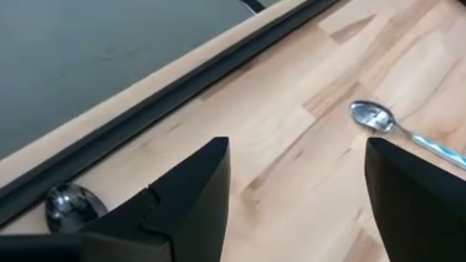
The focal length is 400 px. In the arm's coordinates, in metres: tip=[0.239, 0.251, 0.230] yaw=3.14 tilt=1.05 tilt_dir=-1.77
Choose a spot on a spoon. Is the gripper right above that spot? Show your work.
Spoon: pixel (76, 207)
Where the gripper would land: below the picture
Offset right in the picture ≈ -0.076 m
Offset up in the picture ≈ 0.053 m
Picture right, in the arm's axes = (cos(yaw), sin(yaw)) = (cos(3.14), sin(3.14)) = (-1.000, 0.002)
Picture up, in the arm's axes = (-sin(yaw), cos(yaw)) = (-0.002, -1.000)
Move = offset right × picture right + offset up × picture up = -0.076 × (-1.000, 0.002) + 0.053 × (-0.002, -1.000) = (0.076, -0.053) m
New position = tip + move = (0.239, 0.251) + (0.076, -0.053) = (0.315, 0.198) m
Length of the move = √(0.076² + (-0.053)²) = 0.093 m
Lined up (within 0.02 m)? 0.093 ≥ 0.02, so no
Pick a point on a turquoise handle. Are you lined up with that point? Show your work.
Turquoise handle: pixel (462, 162)
Where the gripper would land: below the picture
Offset right in the picture ≈ 0.310 m
Offset up in the picture ≈ 0.160 m
Picture right, in the arm's axes = (cos(yaw), sin(yaw)) = (cos(3.14), sin(3.14)) = (-1.000, 0.002)
Picture up, in the arm's axes = (-sin(yaw), cos(yaw)) = (-0.002, -1.000)
Move = offset right × picture right + offset up × picture up = 0.310 × (-1.000, 0.002) + 0.160 × (-0.002, -1.000) = (-0.310, -0.159) m
New position = tip + move = (0.239, 0.251) + (-0.310, -0.159) = (-0.071, 0.092) m
Length of the move = √((-0.310)² + (-0.159)²) = 0.348 m
Lined up (within 0.02 m)? 0.348 ≥ 0.02, so no
